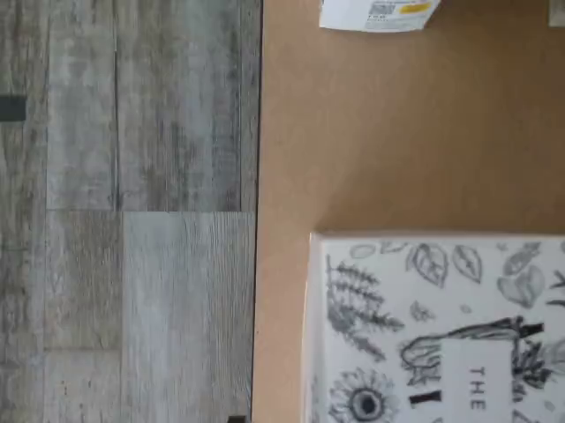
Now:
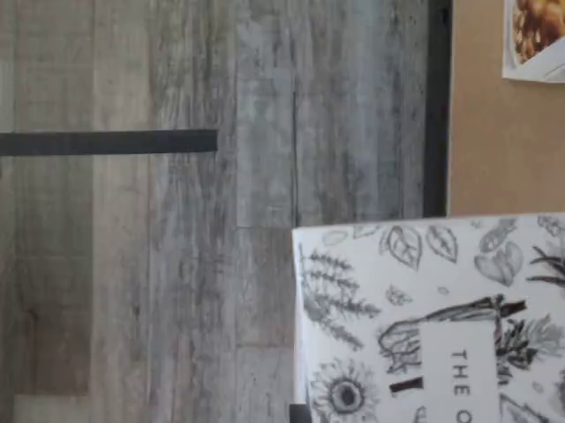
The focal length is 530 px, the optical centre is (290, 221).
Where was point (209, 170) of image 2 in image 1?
[16, 143]
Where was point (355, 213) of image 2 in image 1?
[186, 193]
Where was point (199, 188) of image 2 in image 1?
[4, 163]
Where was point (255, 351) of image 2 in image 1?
[67, 355]
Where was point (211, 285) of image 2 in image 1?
[16, 277]
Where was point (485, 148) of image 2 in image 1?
[300, 108]
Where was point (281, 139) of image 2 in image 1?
[100, 107]
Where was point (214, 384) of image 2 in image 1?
[18, 394]
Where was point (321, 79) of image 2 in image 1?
[147, 38]
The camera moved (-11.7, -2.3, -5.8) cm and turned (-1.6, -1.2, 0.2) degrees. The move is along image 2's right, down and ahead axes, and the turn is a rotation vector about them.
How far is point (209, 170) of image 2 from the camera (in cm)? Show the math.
In image 1: (16, 143)
Lens distortion: small
Without the rotation = (16, 143) rotated by (1.6, 1.2, -0.2) degrees = (28, 130)
Shift in x = 28 - 209 = -181 px
Pixels from centre = 28 - 290 = -262 px
Depth = (focal length * move right - pixels from centre * move ahead) / shift = (530 * (-11.7) - (-262) * (-5.8)) / (-181) = (-6201 - 1519.6) / (-181) = -7720.6 / (-181) = 42.7 cm
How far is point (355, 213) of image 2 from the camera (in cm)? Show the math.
In image 1: (186, 193)
Lens distortion: small
Without the rotation = (186, 193) rotated by (1.6, 1.2, -0.2) degrees = (197, 179)
Shift in x = 197 - 355 = -158 px
Pixels from centre = 197 - 290 = -93 px
Depth = (focal length * move right - pixels from centre * move ahead) / shift = (530 * (-11.7) - (-93) * (-5.8)) / (-158) = (-6201 - 539.4) / (-158) = -6740.4 / (-158) = 42.7 cm
